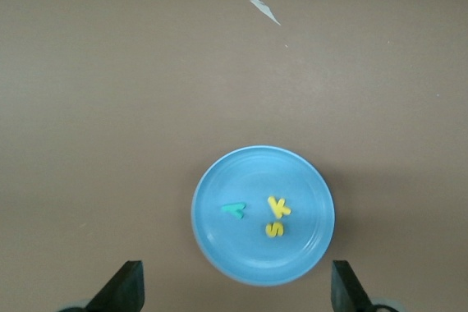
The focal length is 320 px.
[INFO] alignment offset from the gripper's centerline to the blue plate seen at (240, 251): Left: 17 millimeters / down: 115 millimeters.
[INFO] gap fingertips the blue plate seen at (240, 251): 311 millimeters.
